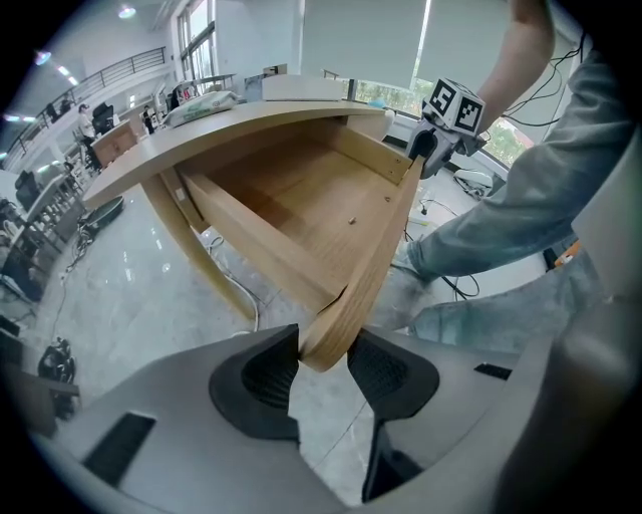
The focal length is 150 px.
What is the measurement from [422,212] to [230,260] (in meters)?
0.99

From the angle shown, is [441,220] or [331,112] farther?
[441,220]

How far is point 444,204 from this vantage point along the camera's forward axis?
0.91m

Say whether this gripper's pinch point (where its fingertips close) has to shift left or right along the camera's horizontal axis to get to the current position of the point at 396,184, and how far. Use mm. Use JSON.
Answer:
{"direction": "right", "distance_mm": 172}

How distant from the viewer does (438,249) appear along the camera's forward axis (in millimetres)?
394

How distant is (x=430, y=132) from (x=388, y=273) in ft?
1.57

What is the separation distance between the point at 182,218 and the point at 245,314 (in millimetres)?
326

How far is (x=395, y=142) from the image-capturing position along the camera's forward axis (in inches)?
61.08

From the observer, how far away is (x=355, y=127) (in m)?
0.36

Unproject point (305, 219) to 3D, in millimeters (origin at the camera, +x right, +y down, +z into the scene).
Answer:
(-22, -44, 204)

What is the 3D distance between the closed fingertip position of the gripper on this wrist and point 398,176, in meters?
0.35

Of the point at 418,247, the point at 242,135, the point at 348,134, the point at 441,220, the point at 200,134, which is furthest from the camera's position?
the point at 441,220

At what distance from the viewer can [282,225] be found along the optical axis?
18.3cm

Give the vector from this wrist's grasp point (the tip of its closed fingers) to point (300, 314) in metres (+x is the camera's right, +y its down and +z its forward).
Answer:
(-0.074, 0.148, 0.347)

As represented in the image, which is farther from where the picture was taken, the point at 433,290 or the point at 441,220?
the point at 441,220

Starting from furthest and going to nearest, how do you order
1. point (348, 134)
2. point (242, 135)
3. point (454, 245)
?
1. point (454, 245)
2. point (348, 134)
3. point (242, 135)

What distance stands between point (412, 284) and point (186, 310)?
85.8cm

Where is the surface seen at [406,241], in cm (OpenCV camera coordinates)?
(40.6, -4.8, 66.0)

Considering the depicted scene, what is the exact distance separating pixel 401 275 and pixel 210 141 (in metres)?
0.66

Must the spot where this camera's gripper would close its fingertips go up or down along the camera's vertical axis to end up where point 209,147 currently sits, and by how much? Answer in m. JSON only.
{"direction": "up", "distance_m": 0.158}

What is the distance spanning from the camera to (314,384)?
0.34m

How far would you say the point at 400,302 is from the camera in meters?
0.50

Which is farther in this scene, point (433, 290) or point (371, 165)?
point (433, 290)

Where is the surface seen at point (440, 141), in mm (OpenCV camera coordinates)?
(219, -202, 195)

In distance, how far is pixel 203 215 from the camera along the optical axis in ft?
0.58

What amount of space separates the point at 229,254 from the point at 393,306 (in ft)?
2.17

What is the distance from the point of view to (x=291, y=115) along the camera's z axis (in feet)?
0.55
